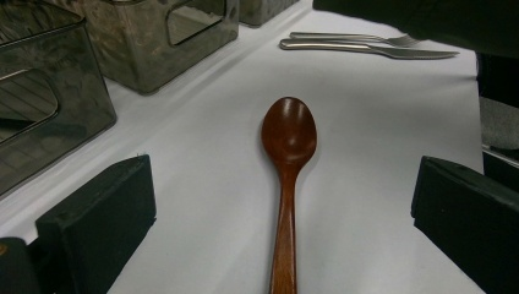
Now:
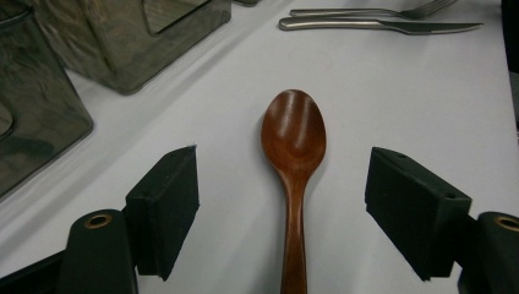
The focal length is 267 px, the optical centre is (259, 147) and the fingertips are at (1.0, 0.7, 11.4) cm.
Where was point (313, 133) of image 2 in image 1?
[305, 133]
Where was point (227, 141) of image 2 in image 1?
[231, 137]
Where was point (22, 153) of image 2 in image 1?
[58, 137]
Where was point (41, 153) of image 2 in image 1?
[73, 138]
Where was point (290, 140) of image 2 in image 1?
[286, 137]
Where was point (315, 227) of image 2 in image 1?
[306, 208]
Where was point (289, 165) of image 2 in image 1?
[284, 158]
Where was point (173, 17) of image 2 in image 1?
[187, 33]
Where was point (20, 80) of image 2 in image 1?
[68, 74]
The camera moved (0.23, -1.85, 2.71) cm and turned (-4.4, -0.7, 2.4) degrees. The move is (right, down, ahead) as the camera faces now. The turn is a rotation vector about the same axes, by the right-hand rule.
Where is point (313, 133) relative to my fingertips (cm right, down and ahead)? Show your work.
In image 1: (305, 133)
Lens distortion: small
Corrected for the turn = (305, 133) rotated by (4.4, 0.7, -2.4) degrees = (308, 110)
Parallax in y = 110 - 133 = -23 px
Pixels from centre = 110 - 147 = -37 px
Depth = (focal length · move down - pixels from centre · move ahead) / parallax = (267 · (-1.85) - (-37) · 2.71) / (-23) = (-493.95 - (-100.27)) / (-23) = -393.68 / (-23) = 17.1 cm
Right of the camera = (x - centre x) · depth / focal length = (313 - 259) · 17.1 / 267 = 3.5 cm
Down from the camera = (y - centre y) · depth / focal length = (133 - 147) · 17.1 / 267 = -0.9 cm
Offset = (right, down, depth) - fingertips = (3.5, -0.9, 17.1) - (1.0, 0.7, 11.4) = (2.5, -1.6, 5.7) cm
Is that point where the fingertips would close? no
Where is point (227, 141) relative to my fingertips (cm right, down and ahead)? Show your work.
In image 1: (231, 137)
Lens distortion: small
Corrected for the turn = (231, 137) rotated by (4.4, 0.7, -2.4) degrees = (233, 118)
Parallax in y = 118 - 141 = -23 px
Pixels from centre = 118 - 147 = -29 px
Depth = (focal length · move down - pixels from centre · move ahead) / parallax = (267 · (-1.85) - (-29) · 2.71) / (-23) = (-493.95 - (-78.59)) / (-23) = -415.36 / (-23) = 18.1 cm
Right of the camera = (x - centre x) · depth / focal length = (227 - 259) · 18.1 / 267 = -2.2 cm
Down from the camera = (y - centre y) · depth / focal length = (141 - 147) · 18.1 / 267 = -0.4 cm
Offset = (right, down, depth) - fingertips = (-2.2, -0.4, 18.1) - (1.0, 0.7, 11.4) = (-3.2, -1.1, 6.7) cm
Is that point where the fingertips would close? no
